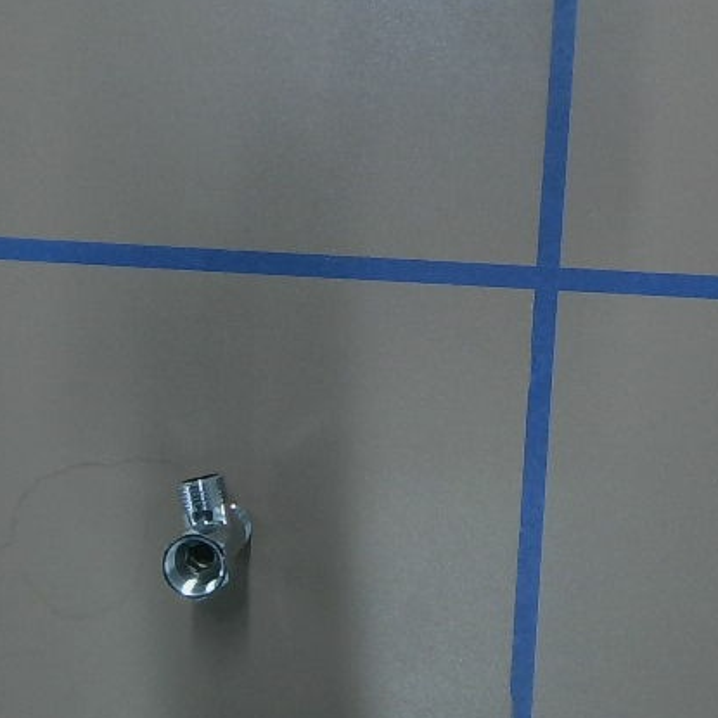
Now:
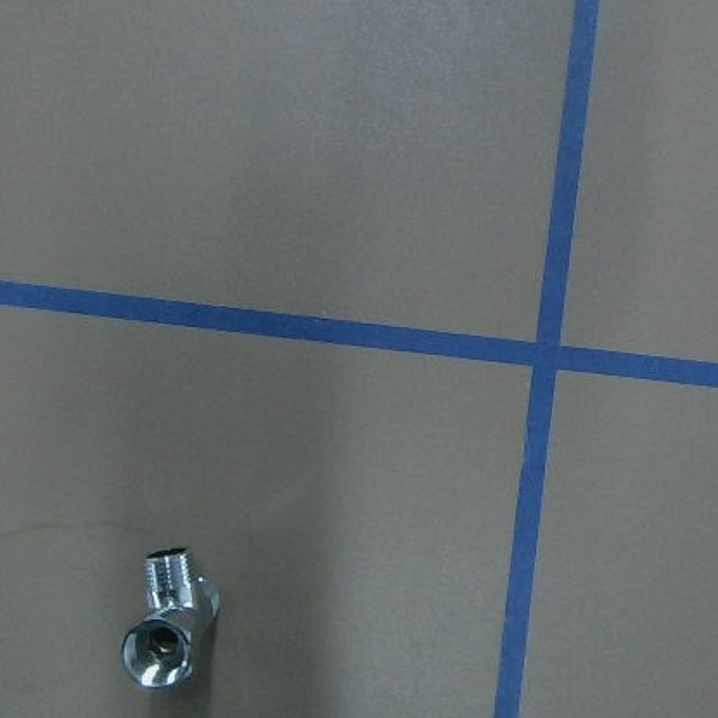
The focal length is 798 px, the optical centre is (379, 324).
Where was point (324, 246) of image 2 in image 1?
[330, 187]
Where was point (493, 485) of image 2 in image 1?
[503, 404]
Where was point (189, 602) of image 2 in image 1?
[223, 520]
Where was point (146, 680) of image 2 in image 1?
[186, 590]
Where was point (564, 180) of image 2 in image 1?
[556, 109]
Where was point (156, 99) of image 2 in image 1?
[164, 57]
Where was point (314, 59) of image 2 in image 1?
[310, 9]
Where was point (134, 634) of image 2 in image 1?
[173, 548]
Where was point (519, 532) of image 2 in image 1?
[530, 446]
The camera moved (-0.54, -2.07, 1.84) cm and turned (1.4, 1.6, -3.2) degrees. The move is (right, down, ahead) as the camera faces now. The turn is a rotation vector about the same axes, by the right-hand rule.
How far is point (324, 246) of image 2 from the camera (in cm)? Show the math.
Same point in image 1: (330, 187)
Lens distortion: small
Without the rotation = (330, 187) rotated by (-1.4, -1.6, 3.2) degrees = (315, 204)
Shift in y = 204 - 246 = -42 px
Pixels from centre = 204 - 324 = -120 px
Depth = (focal length * move down - pixels from centre * move ahead) / shift = (798 * (-2.07) - (-120) * 1.84) / (-42) = (-1651.86 - (-220.8)) / (-42) = -1431.06 / (-42) = 34.1 cm
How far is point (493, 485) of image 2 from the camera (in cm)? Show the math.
Same point in image 1: (503, 404)
Lens distortion: small
Without the rotation = (503, 404) rotated by (-1.4, -1.6, 3.2) degrees = (475, 430)
Shift in y = 430 - 485 = -55 px
Pixels from centre = 430 - 324 = 106 px
Depth = (focal length * move down - pixels from centre * move ahead) / shift = (798 * (-2.07) - 106 * 1.84) / (-55) = (-1651.86 - 195.04) / (-55) = -1846.9 / (-55) = 33.6 cm
